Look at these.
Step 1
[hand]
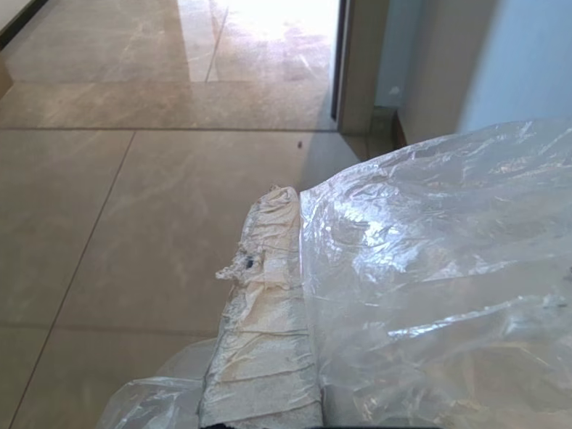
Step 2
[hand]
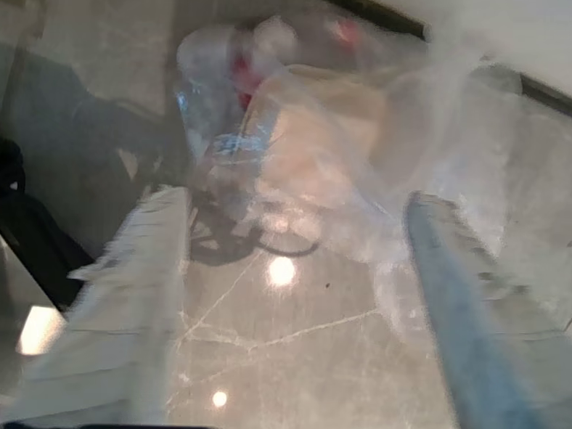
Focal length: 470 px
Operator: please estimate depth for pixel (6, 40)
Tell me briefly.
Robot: About 0.56 m from the camera.
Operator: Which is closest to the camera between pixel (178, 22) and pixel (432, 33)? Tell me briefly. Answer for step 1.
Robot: It's pixel (432, 33).
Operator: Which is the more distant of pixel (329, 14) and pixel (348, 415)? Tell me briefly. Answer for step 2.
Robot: I think pixel (348, 415).
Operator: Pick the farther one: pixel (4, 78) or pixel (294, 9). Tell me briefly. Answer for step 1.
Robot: Probably pixel (294, 9).
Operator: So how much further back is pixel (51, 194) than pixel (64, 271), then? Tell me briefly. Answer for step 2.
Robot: Close to 0.19 m.
